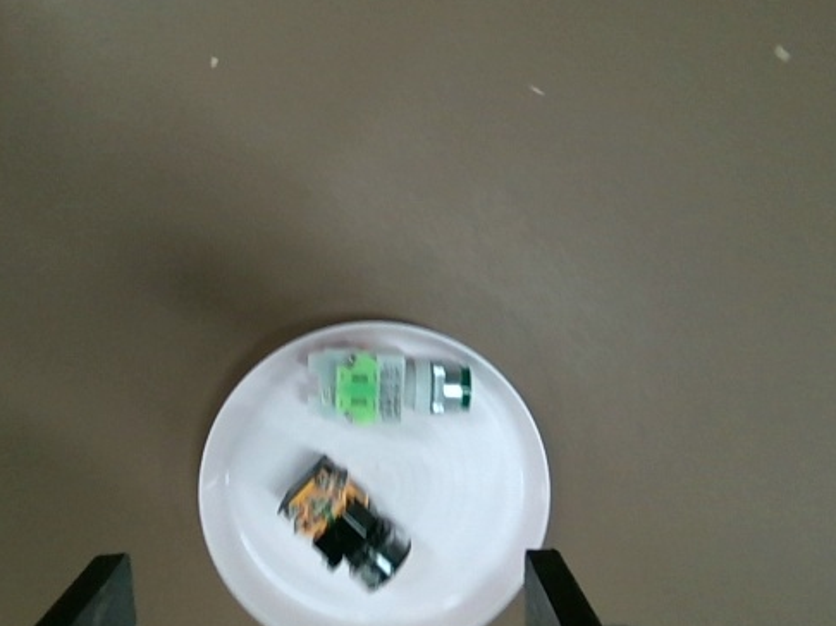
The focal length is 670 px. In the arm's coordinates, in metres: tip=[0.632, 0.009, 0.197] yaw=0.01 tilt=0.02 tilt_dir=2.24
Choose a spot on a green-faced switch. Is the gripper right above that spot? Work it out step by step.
Green-faced switch: pixel (386, 389)
Spot straight below the gripper: (350, 406)
Offset right in the picture ≈ 0.018 m
Offset up in the picture ≈ 0.009 m
Picture right, in the arm's axes = (cos(yaw), sin(yaw)) = (cos(0.01), sin(0.01)) = (1.000, 0.010)
Picture up, in the arm's axes = (-sin(yaw), cos(yaw)) = (-0.010, 1.000)
Move = offset right × picture right + offset up × picture up = 0.018 × (1.000, 0.010) + 0.009 × (-0.010, 1.000) = (0.018, 0.009) m
Target = tip + move = (0.632, 0.009) + (0.018, 0.009) = (0.650, 0.018) m
Distance to move = √(0.018² + 0.009²) = 0.02012 m
Lined up (within 0.02 m)? 0.02012 ≥ 0.02, so no
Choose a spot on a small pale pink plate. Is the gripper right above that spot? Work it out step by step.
Small pale pink plate: pixel (480, 508)
Spot straight below the gripper: (350, 406)
Offset right in the picture ≈ 0.069 m
Offset up in the picture ≈ -0.064 m
Picture right, in the arm's axes = (cos(yaw), sin(yaw)) = (cos(0.01), sin(0.01)) = (1.000, 0.010)
Picture up, in the arm's axes = (-sin(yaw), cos(yaw)) = (-0.010, 1.000)
Move = offset right × picture right + offset up × picture up = 0.069 × (1.000, 0.010) + (-0.064) × (-0.010, 1.000) = (0.070, -0.063) m
Target = tip + move = (0.632, 0.009) + (0.070, -0.063) = (0.702, -0.054) m
Distance to move = √(0.070² + (-0.063)²) = 0.094 m
Lined up (within 0.02 m)? 0.094 ≥ 0.02, so no
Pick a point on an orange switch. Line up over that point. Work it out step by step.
Orange switch: pixel (343, 518)
Spot straight below the gripper: (350, 406)
Offset right in the picture ≈ -0.005 m
Offset up in the picture ≈ -0.058 m
Picture right, in the arm's axes = (cos(yaw), sin(yaw)) = (cos(0.01), sin(0.01)) = (1.000, 0.010)
Picture up, in the arm's axes = (-sin(yaw), cos(yaw)) = (-0.010, 1.000)
Move = offset right × picture right + offset up × picture up = -0.005 × (1.000, 0.010) + (-0.058) × (-0.010, 1.000) = (-0.004, -0.058) m
Target = tip + move = (0.632, 0.009) + (-0.004, -0.058) = (0.628, -0.049) m
Distance to move = √((-0.004)² + (-0.058)²) = 0.058 m
Lined up before the move (within 0.02 m)? 0.058 ≥ 0.02, so no
